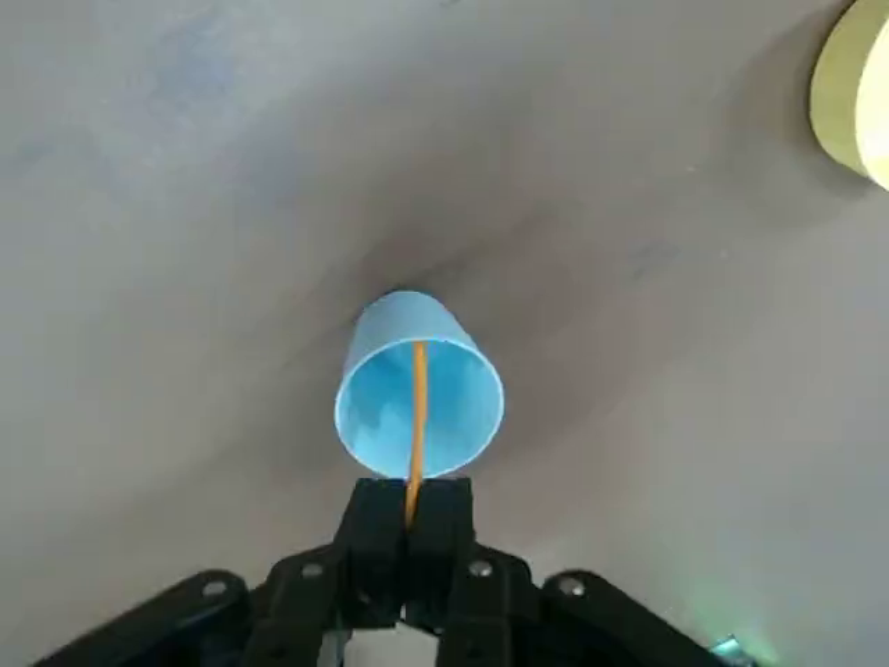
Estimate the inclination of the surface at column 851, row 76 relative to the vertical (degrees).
13 deg
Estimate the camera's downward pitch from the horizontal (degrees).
63 deg
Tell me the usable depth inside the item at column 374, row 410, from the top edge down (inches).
3.1 inches
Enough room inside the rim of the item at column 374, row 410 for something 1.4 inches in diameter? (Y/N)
Y
